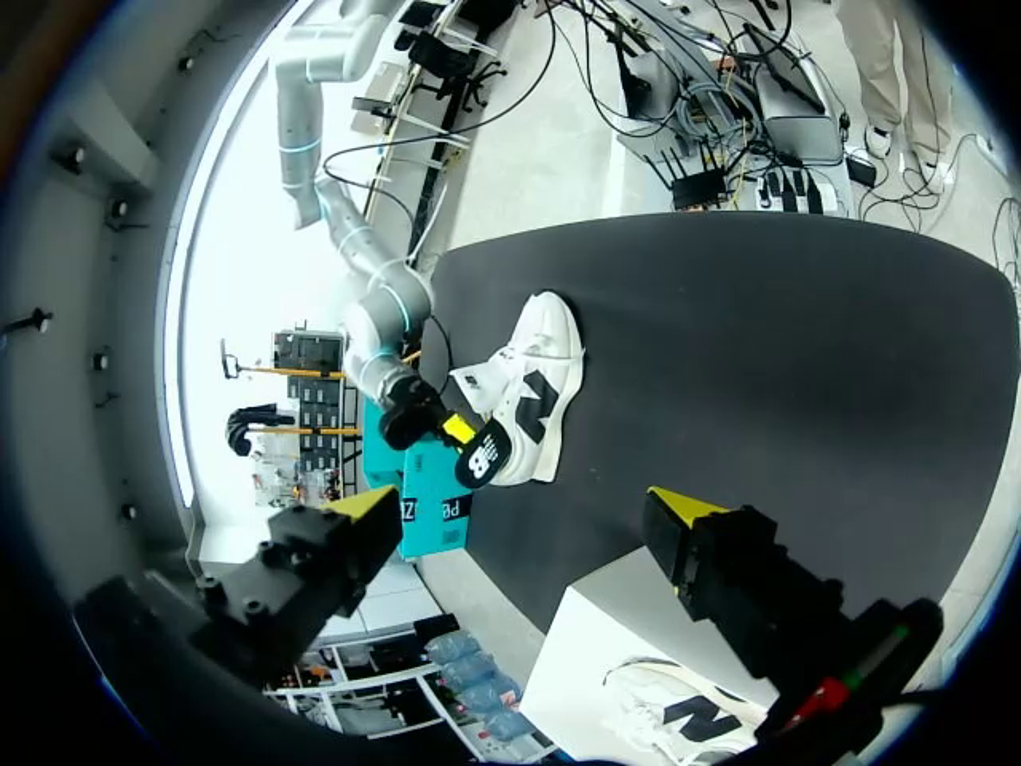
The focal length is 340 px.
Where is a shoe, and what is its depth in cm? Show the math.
Location: (527, 386)
Edge pixels: (477, 412), (582, 373)
Span in pixels = sqrt((582 - 477)^2 + (412 - 373)^2) = 112 px
Physical span: about 15.1 cm
Depth = focal length * physical span / span in pixels = 340 * 15.1 / 112 = 45.8 cm
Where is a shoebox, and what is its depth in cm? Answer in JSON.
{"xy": [622, 615], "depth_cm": 22.7}
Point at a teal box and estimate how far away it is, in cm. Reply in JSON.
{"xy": [434, 498], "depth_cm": 62.9}
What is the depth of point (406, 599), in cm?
256.9
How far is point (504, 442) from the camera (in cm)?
44.3
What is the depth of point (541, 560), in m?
0.50
